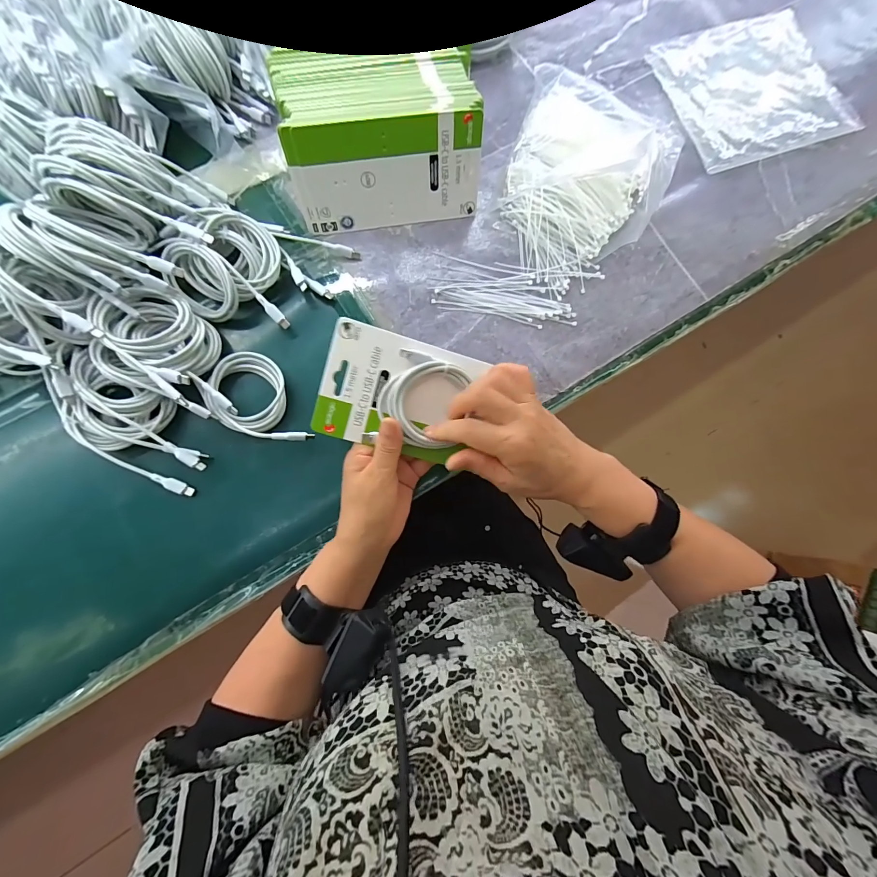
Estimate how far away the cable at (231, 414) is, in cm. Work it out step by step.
Edges: (230, 353), (278, 440)
True size ≈ 9.9 cm
Size in the image = √((278 − 230)² + (440 − 353)²) = 99 px
Focal length ≈ 370 px
Depth = focal length × true size ÷ size in the image = 370 × 9.9 ÷ 99 = 37.0 cm
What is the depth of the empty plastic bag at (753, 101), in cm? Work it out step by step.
Edges: (646, 55), (862, 127)
True size ≈ 29.1 cm
Size in the image = √((862 − 646)² + (127 − 55)²) = 228 px
Depth = focal length × true size ÷ size in the image = 370 × 29.1 ÷ 228 = 47.2 cm
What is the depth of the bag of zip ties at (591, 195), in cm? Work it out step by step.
Edges: (610, 91), (523, 267)
True size ≈ 22.4 cm
Size in the image = √((610 − 523)² + (267 − 91)²) = 196 px
Depth = focal length × true size ÷ size in the image = 370 × 22.4 ÷ 196 = 42.3 cm
